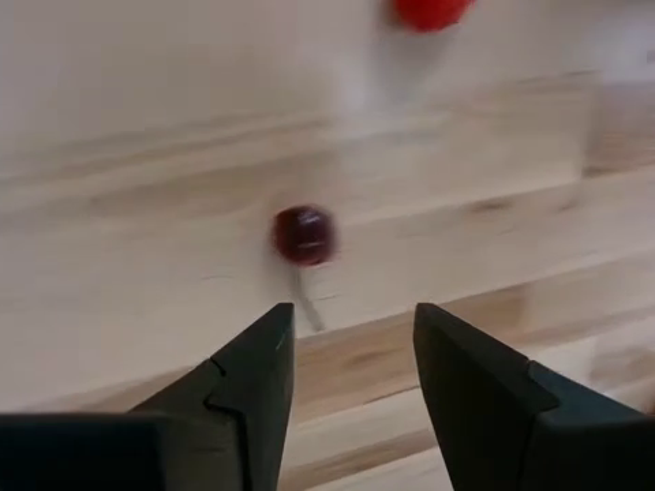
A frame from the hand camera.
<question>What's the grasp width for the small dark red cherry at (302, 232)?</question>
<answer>0.020m</answer>
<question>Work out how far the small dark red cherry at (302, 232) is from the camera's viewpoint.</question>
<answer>0.141m</answer>
